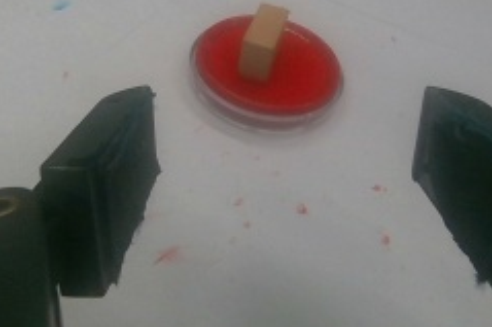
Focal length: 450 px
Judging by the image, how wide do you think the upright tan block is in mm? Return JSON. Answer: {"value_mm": 16}
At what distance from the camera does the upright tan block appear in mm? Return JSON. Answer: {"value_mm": 202}
